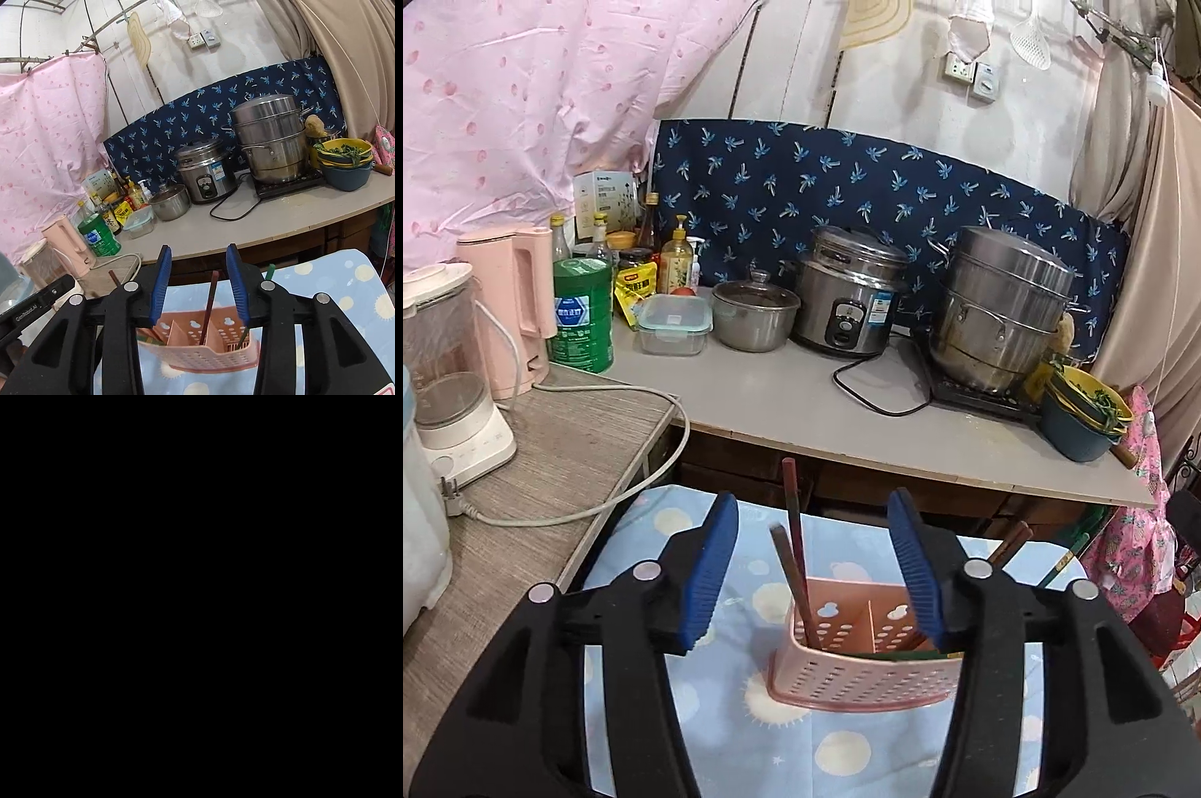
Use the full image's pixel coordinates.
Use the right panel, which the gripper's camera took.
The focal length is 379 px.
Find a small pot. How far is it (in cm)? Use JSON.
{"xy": [753, 311], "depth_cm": 72.4}
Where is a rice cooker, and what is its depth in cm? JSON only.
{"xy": [849, 302], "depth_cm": 75.1}
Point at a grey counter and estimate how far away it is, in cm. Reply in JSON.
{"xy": [811, 399], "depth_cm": 66.8}
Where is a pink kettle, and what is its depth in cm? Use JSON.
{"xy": [507, 308], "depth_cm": 37.5}
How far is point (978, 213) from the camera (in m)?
0.866
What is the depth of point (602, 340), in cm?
56.9
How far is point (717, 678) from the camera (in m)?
0.273
